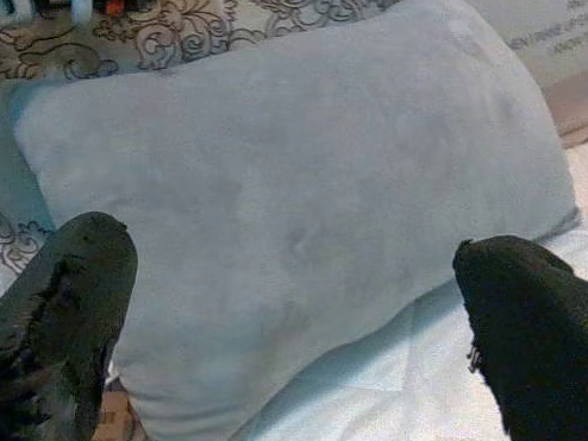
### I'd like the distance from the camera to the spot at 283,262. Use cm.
Roughly 30.0 centimetres.

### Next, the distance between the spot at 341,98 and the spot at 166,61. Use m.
Roughly 0.141 metres in a straight line.

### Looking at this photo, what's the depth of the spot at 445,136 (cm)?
Somewhere near 35.2 centimetres.

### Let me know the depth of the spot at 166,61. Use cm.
The depth is 36.3 centimetres.

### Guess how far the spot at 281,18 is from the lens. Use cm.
Roughly 39.8 centimetres.

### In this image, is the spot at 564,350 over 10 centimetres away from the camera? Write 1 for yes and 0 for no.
0

